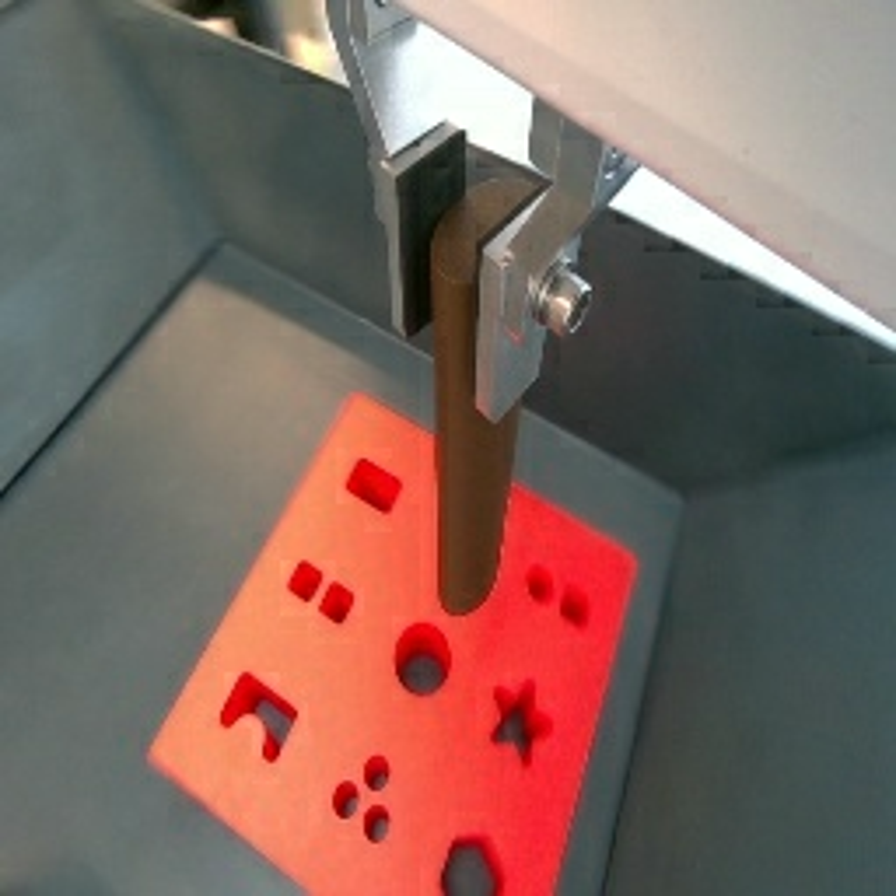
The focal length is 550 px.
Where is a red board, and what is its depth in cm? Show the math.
Location: (295, 726)
Edge pixels: (243, 591), (580, 783)
Size in the image = sqrt((580 - 243)^2 + (783 - 591)^2) = 388 px
Real size: about 22.6 cm
Distance from the camera = focal length * real size / size in the image = 550 * 22.6 / 388 = 32.0 cm
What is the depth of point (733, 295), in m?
0.363
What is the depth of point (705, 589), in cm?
39.7
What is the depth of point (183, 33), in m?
0.467
